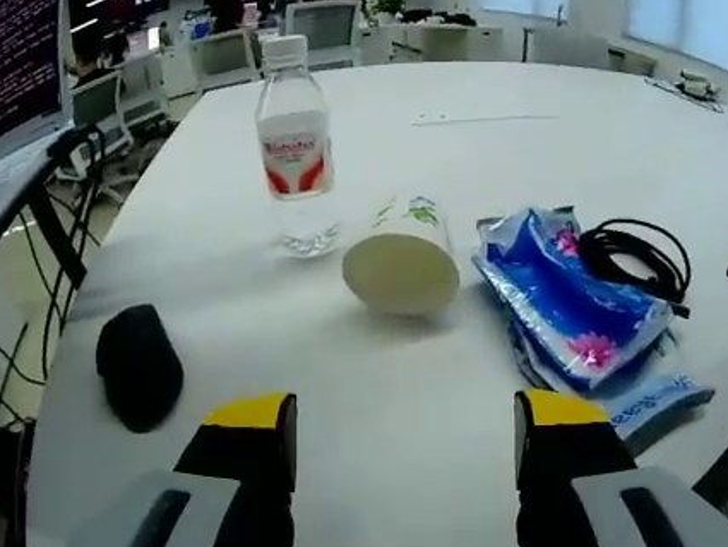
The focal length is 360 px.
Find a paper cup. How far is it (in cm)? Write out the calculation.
Pixel: (401, 266)
Edge pixels: (345, 255), (451, 255)
Size in pixels = 451 − 345 = 106 px
Real size ≈ 6.6 cm
Distance from the camera = focal length × real size ÷ size in pixels = 360 × 6.6 ÷ 106 = 22.4 cm
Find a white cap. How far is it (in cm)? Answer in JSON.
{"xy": [283, 52], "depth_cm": 21.2}
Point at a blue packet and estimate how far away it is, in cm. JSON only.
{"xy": [588, 324], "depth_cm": 20.7}
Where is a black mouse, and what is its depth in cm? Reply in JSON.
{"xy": [139, 364], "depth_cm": 17.9}
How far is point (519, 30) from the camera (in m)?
3.36
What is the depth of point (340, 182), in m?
0.41
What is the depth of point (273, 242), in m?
0.32
